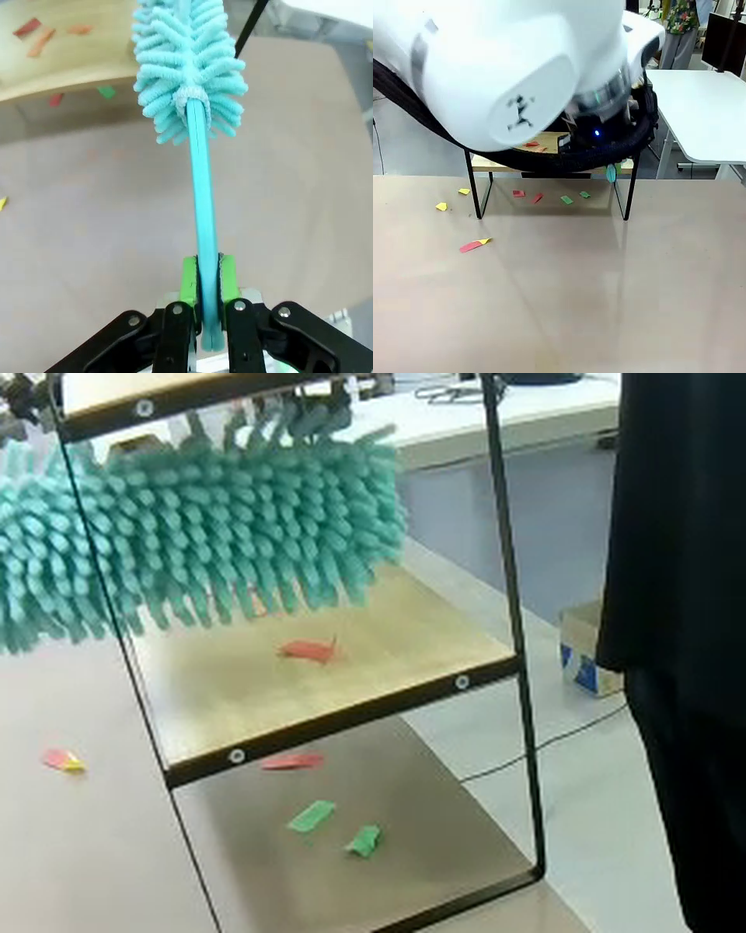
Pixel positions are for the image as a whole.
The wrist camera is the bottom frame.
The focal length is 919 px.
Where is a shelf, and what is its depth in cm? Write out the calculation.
Position in the image: (329, 672)
Opposite edges: (150, 716), (459, 613)
Apparent span = √((459 - 150)² + (716 - 613)²) = 326 px
True span ≈ 20.1 cm
Depth = focal length · true span / apparent span = 919 · 20.1 / 326 = 56.7 cm
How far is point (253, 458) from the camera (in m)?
0.457
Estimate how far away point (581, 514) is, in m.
4.055
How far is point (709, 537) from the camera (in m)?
0.643
